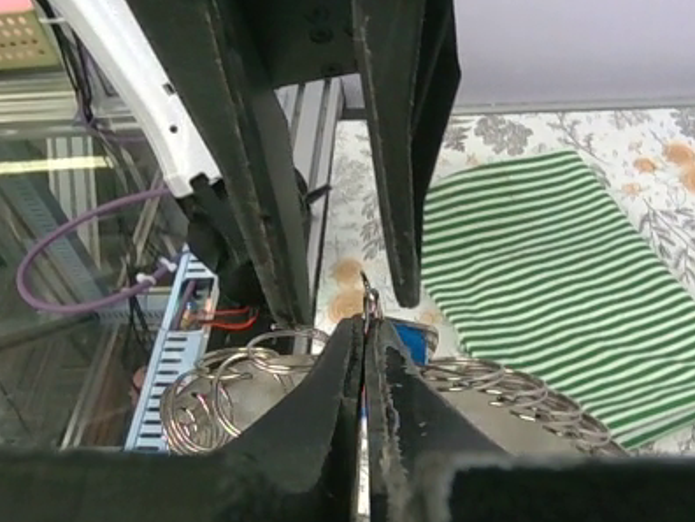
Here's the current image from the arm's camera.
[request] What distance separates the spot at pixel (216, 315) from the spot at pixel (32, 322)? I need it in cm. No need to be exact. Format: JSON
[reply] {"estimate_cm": 17}
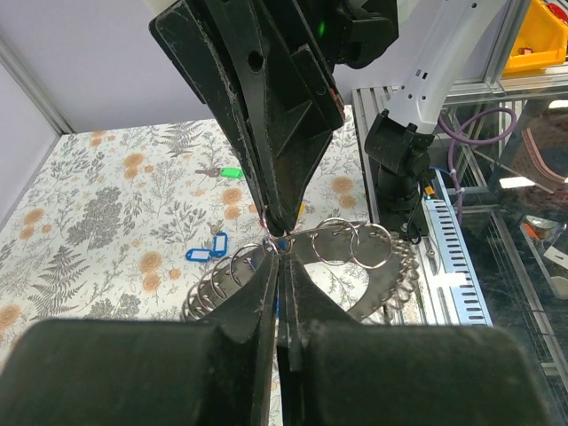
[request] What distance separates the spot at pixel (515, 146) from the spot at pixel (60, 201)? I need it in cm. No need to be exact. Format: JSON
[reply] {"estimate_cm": 102}
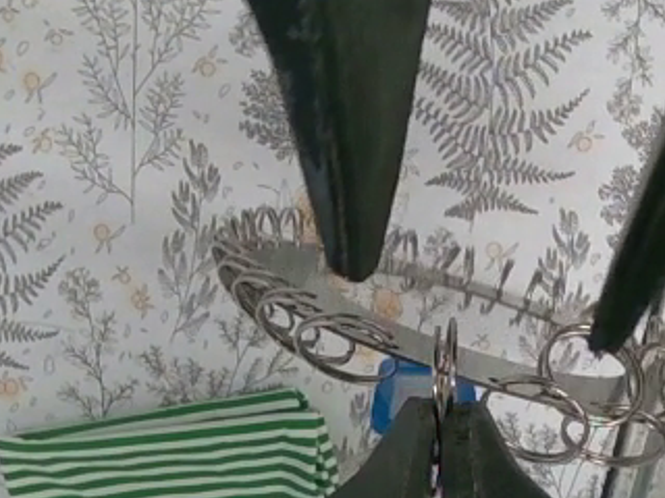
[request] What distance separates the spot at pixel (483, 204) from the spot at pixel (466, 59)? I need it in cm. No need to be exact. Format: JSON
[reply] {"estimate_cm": 8}
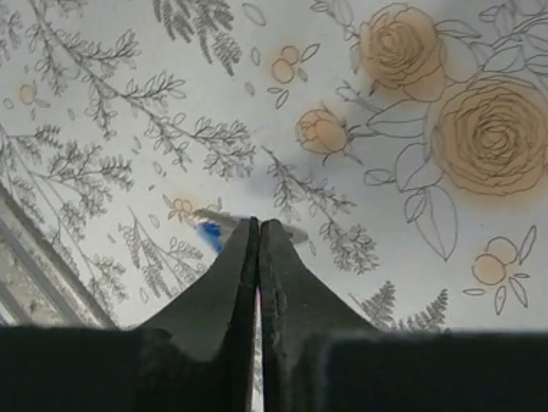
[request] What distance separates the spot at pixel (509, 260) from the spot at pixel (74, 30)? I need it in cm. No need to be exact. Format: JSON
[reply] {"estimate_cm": 19}
